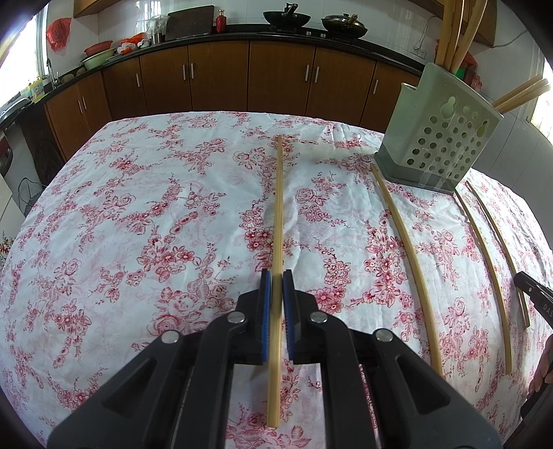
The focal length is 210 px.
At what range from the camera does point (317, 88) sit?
1.083 meters

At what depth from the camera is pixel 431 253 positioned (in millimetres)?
154

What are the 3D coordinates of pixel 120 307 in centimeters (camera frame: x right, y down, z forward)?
(-10.1, 5.4, 10.4)

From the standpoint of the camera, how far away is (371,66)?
913 millimetres

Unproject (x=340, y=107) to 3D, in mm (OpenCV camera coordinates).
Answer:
(416, -757, 1168)

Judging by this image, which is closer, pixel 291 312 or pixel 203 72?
pixel 291 312

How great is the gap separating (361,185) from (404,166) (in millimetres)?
61

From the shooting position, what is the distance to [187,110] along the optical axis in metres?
1.206

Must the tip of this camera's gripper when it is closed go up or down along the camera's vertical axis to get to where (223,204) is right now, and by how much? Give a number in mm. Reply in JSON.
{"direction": "up", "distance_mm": 51}

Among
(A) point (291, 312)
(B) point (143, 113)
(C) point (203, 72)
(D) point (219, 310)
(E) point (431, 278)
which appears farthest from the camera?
(B) point (143, 113)

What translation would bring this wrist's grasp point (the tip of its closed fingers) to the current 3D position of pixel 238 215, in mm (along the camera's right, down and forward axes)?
(-28, -43, 31)

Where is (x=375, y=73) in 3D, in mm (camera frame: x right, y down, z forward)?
(614, -930, 942)

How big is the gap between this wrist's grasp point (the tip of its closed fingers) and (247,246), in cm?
3.1

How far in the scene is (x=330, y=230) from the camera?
6.29 inches

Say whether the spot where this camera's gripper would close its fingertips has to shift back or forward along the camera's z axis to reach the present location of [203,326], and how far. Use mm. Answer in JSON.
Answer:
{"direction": "back", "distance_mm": 23}

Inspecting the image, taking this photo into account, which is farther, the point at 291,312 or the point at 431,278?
the point at 431,278

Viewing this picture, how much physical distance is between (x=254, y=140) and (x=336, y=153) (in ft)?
0.321

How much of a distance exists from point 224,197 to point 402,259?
156mm

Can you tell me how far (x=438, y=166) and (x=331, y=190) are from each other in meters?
0.147

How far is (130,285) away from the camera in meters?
0.115

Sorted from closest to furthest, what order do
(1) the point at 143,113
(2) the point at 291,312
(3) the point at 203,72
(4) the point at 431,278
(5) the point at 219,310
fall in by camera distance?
(2) the point at 291,312
(5) the point at 219,310
(4) the point at 431,278
(3) the point at 203,72
(1) the point at 143,113

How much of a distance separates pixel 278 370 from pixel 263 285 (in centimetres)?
4.9

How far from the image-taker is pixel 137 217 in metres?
0.151

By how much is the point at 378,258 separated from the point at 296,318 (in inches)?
3.82

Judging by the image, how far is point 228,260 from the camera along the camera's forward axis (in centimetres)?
13.7

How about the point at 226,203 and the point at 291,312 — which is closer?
the point at 291,312

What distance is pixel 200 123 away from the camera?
26.0cm
